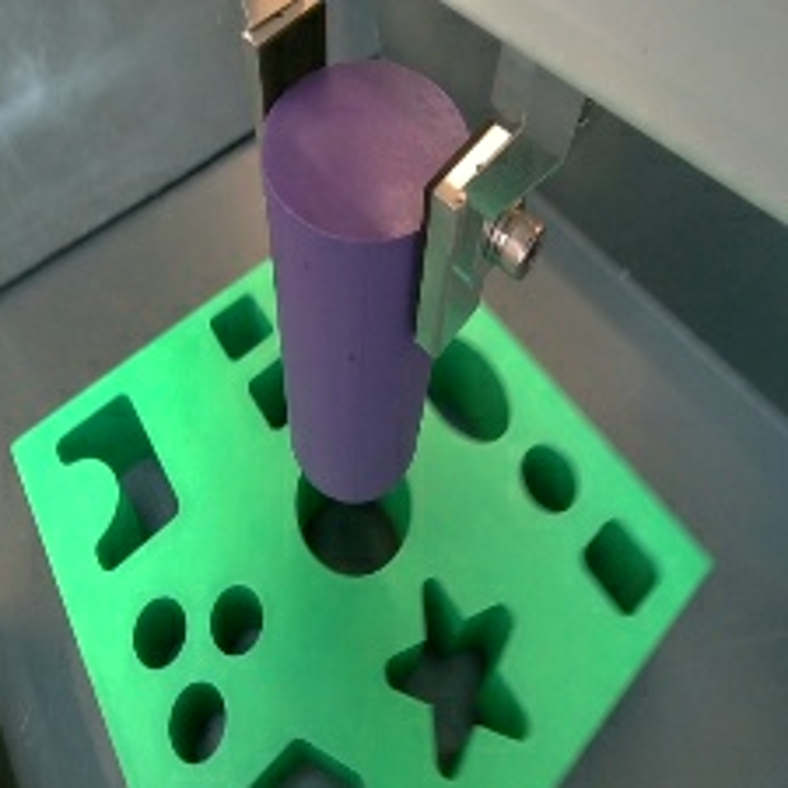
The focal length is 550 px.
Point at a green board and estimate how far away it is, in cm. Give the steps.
Location: (327, 632)
Edge pixels: (113, 740), (575, 410)
Span in the image = sqrt((575 - 113)^2 + (740 - 410)^2) = 568 px
Real span ≈ 23.2 cm
Distance = focal length * real span / span in the image = 550 * 23.2 / 568 = 22.5 cm
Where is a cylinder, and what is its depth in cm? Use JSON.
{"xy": [351, 152], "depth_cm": 12.9}
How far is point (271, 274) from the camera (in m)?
0.31
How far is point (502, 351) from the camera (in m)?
0.29
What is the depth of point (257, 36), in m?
0.13
